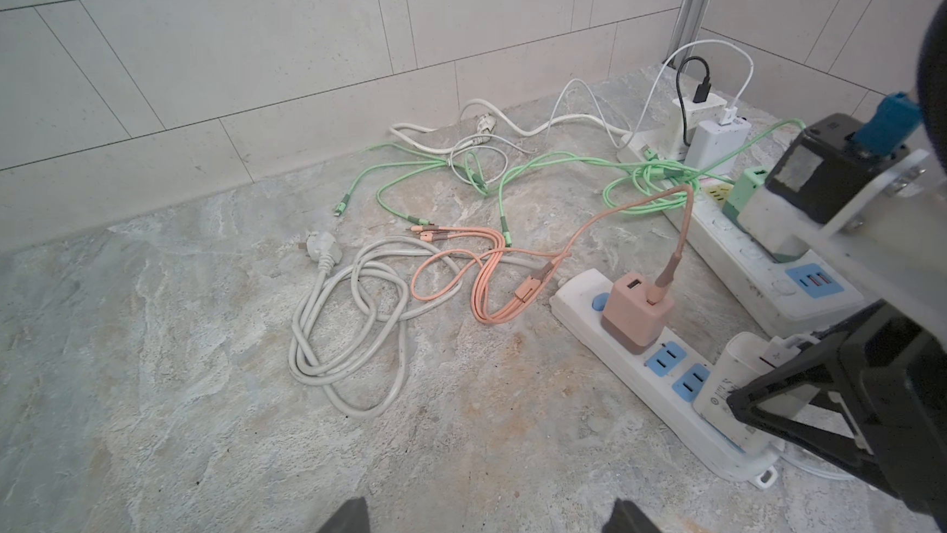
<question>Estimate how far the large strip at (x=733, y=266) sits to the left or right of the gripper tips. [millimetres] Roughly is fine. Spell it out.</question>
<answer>Right two hundred thirty millimetres</answer>
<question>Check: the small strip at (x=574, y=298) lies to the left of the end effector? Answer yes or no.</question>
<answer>No</answer>
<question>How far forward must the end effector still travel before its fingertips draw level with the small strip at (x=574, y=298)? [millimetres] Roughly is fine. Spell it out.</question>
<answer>Two hundred thirty-two millimetres</answer>
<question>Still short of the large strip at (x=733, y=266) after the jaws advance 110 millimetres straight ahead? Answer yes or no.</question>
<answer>Yes</answer>
